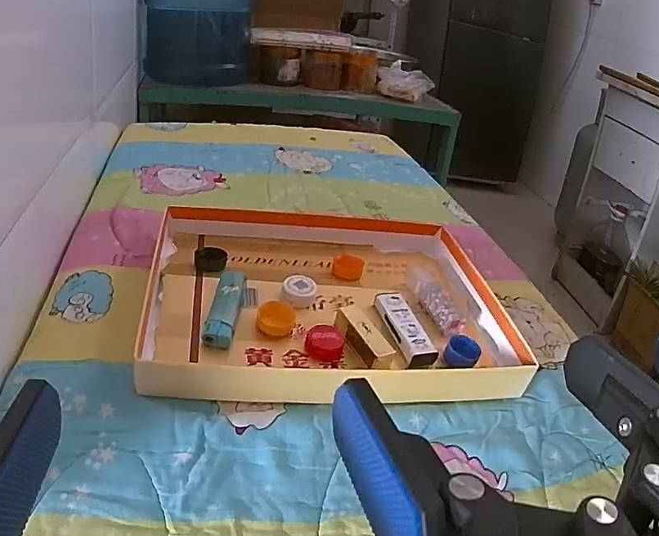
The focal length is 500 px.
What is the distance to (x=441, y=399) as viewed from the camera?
359 mm

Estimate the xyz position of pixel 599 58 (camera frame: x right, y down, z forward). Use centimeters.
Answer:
(133.4, -92.7, 197.4)

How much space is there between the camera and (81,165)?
20.46 inches

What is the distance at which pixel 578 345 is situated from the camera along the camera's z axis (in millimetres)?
145

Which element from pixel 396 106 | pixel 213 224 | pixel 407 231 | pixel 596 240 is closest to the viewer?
pixel 213 224

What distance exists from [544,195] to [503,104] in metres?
0.505

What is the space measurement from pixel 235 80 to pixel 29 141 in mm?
859

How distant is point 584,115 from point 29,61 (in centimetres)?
238.9

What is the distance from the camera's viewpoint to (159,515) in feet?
0.787

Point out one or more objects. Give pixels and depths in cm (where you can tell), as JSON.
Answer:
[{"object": "red cap", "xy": [324, 340], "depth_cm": 37.8}, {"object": "teal lighter", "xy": [226, 310], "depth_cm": 38.2}, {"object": "white cap", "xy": [299, 290], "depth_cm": 42.1}, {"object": "white box", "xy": [405, 331], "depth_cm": 40.7}, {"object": "shallow cardboard tray", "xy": [336, 389]}, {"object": "gold box", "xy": [365, 339], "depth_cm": 37.8}]

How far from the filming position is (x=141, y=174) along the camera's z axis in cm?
62.7

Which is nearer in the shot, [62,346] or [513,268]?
[62,346]

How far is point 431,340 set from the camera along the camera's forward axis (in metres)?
0.423

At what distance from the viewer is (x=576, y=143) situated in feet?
5.943

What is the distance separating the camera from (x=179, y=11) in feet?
3.338

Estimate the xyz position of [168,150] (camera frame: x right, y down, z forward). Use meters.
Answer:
(-0.238, -0.179, 0.717)

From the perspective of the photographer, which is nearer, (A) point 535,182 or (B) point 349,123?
(B) point 349,123

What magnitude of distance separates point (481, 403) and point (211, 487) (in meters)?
0.212
